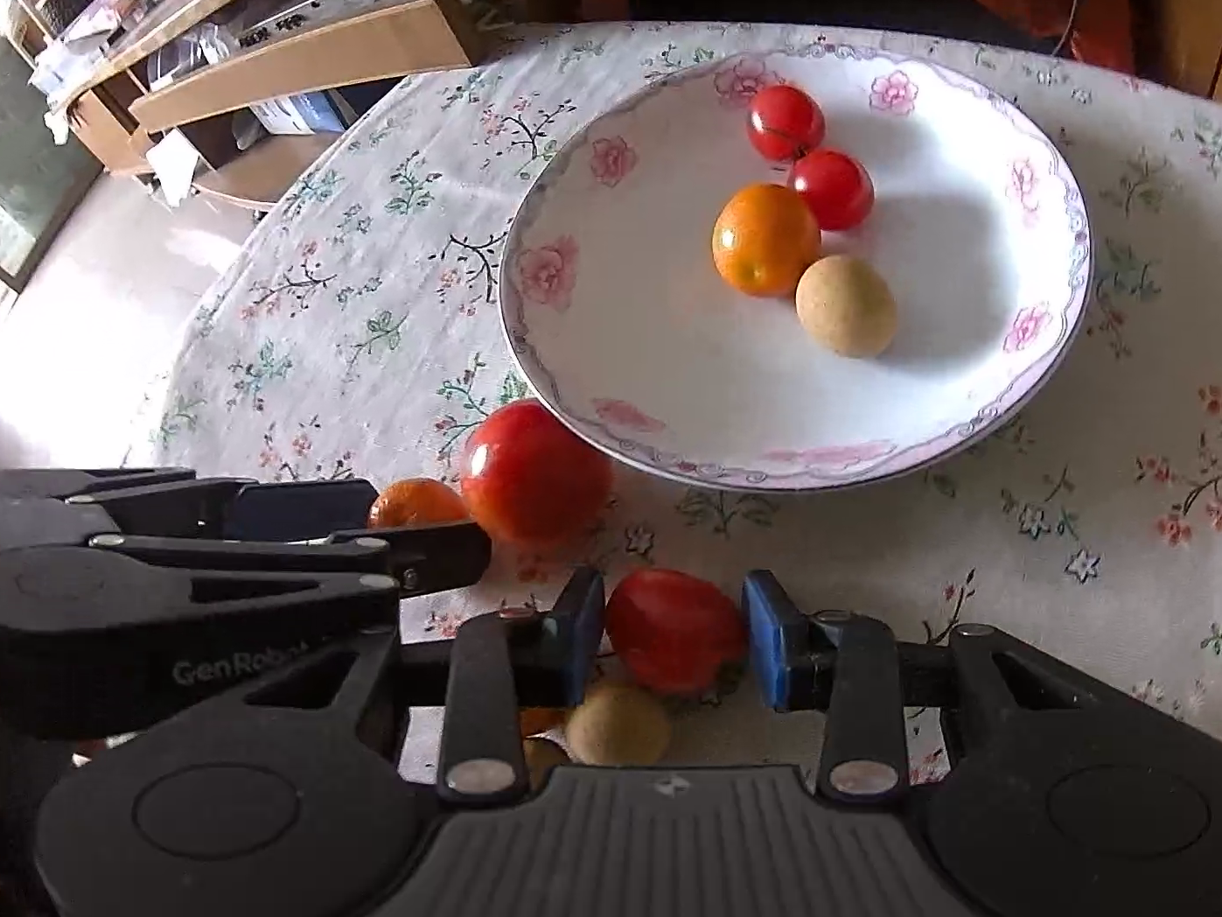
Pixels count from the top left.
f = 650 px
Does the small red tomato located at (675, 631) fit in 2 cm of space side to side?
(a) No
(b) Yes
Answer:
a
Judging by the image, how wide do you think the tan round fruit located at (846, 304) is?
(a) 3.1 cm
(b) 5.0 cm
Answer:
a
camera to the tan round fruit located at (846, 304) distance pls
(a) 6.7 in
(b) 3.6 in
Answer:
a
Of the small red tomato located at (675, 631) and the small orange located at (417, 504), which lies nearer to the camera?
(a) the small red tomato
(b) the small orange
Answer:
a
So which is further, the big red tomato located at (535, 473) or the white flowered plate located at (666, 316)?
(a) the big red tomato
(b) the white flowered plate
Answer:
b
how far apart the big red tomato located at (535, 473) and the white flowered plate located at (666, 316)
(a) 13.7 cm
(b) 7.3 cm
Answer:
b
